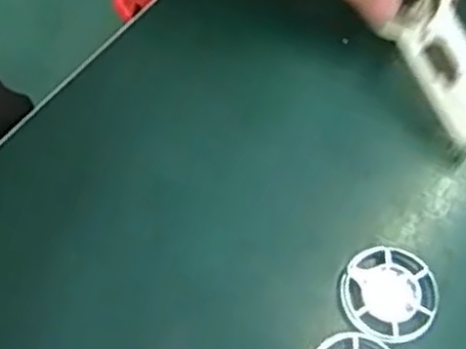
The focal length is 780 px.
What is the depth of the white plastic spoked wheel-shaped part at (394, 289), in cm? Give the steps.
Opposite edges: (338, 294), (438, 294)
True size ≈ 4.2 cm
Size in the image = 438 − 338 = 100 px
Depth = focal length × true size / size in the image = 780 × 4.2 / 100 = 32.8 cm
